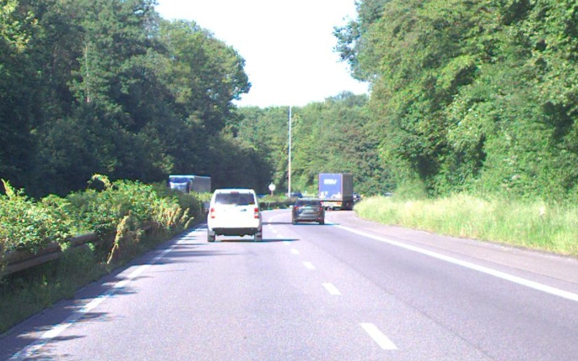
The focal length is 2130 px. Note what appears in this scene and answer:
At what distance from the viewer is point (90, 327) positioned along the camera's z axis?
23299 mm

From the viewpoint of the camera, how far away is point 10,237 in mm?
24986

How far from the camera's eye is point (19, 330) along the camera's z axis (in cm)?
2322

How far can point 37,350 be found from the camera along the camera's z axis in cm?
1999

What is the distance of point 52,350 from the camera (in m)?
20.1

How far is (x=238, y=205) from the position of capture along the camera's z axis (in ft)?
230

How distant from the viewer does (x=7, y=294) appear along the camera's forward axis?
24233 mm

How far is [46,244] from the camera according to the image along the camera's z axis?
1173 inches
